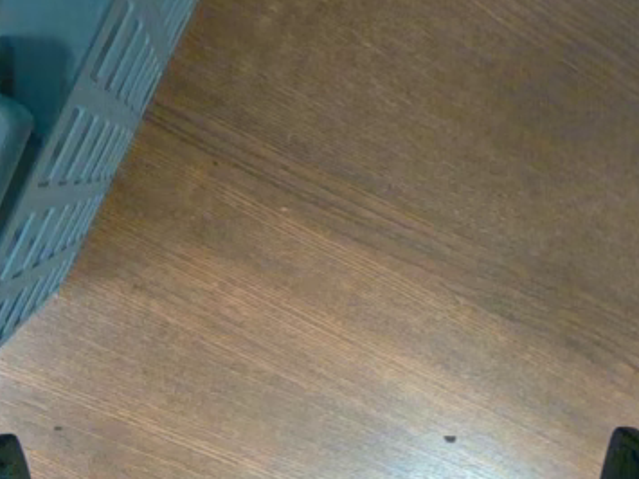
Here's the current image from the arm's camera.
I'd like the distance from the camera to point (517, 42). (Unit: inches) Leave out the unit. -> 15.2
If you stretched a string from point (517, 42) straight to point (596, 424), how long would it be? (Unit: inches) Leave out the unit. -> 10.7
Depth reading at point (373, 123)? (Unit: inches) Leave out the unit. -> 14.9
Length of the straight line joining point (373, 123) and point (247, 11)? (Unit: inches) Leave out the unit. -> 4.1
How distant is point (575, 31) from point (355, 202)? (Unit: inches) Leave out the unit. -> 7.3
